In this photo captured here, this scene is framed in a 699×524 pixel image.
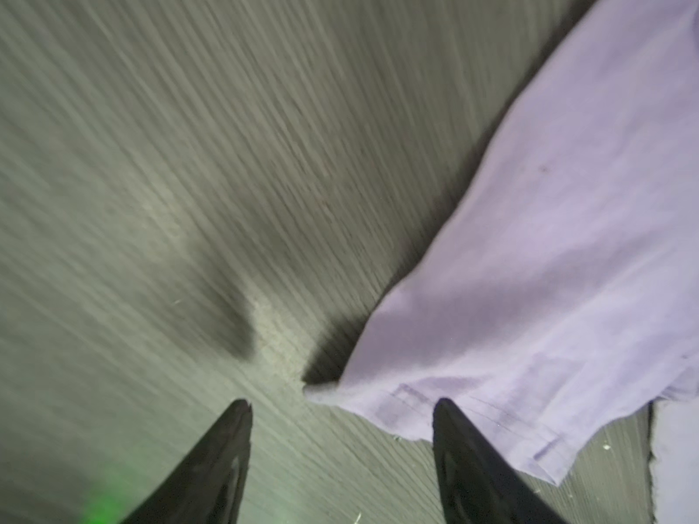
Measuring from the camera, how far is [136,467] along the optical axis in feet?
0.368

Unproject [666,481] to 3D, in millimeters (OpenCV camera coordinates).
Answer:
(255, 166, 253)

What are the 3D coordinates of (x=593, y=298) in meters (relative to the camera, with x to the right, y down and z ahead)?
(0.113, 0.016, 0.141)

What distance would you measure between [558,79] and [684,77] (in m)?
0.054

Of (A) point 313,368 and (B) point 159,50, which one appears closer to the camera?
(B) point 159,50

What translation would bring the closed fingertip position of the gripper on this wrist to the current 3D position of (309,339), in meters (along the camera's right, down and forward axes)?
(-0.011, -0.021, 0.015)

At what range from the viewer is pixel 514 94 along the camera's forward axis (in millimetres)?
95

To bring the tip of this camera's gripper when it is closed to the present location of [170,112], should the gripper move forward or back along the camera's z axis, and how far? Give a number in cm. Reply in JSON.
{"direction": "back", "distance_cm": 2.4}

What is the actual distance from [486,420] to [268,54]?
17.9 cm

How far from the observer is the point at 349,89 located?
81 millimetres

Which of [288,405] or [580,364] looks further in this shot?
[580,364]

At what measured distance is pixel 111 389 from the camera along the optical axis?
0.097 m

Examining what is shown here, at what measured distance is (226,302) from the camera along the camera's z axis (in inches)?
3.78

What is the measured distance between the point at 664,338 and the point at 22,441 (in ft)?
0.968

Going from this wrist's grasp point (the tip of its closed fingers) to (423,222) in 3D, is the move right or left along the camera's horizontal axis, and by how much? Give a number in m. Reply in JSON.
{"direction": "right", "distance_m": 0.030}

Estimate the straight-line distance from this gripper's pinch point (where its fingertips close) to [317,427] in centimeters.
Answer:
4.1

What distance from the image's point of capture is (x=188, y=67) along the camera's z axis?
0.069 metres

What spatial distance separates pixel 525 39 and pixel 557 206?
0.187ft

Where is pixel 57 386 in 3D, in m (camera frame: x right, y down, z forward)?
(-0.094, 0.037, 0.091)

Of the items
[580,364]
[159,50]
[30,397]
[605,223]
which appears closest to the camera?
[159,50]

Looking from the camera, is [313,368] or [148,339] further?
[313,368]

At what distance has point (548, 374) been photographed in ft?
0.515

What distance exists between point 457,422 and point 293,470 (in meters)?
0.091

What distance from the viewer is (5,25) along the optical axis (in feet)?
0.190

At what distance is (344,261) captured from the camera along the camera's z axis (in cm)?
10.2

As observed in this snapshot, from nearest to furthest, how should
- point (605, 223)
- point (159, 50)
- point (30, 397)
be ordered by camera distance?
point (159, 50), point (30, 397), point (605, 223)

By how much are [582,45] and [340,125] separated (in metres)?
0.081
